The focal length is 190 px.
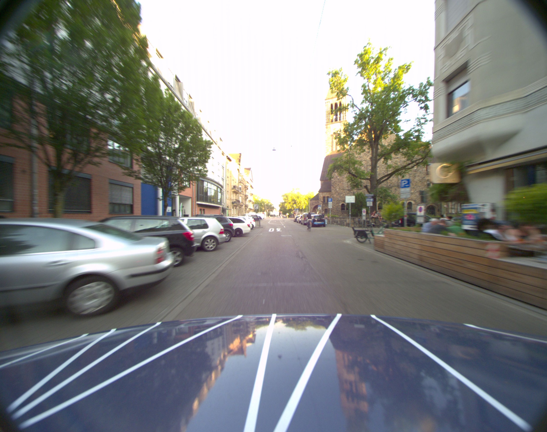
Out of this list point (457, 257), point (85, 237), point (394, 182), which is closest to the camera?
point (85, 237)

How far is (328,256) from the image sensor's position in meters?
7.36

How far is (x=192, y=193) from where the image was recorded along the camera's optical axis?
27212 mm

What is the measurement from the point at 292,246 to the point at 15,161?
13541mm

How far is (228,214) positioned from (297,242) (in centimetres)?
3927

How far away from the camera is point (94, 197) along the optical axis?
12.7 metres

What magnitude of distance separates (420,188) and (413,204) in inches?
117

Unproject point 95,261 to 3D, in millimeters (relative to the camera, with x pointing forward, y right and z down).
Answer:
(2903, -2711, 656)

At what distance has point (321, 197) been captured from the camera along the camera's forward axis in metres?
44.0

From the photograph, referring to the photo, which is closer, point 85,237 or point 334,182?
point 85,237

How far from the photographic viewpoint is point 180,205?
2726cm

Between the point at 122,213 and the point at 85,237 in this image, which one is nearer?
the point at 85,237

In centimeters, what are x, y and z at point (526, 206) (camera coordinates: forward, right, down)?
(311, 408, -19)

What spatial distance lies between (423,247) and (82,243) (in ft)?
23.5

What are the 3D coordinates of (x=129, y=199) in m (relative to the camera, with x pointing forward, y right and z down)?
(15.72, -11.86, -1.52)

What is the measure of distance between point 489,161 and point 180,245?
36.7 feet

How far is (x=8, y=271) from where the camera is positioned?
2.47 metres

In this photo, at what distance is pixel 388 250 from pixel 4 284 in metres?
8.46

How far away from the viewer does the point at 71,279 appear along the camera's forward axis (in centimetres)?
270

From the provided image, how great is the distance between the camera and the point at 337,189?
1584 inches

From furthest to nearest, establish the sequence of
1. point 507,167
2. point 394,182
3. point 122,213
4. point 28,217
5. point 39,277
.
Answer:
point 394,182, point 122,213, point 28,217, point 507,167, point 39,277

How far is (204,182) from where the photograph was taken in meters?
30.0

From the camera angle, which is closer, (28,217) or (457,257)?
(457,257)
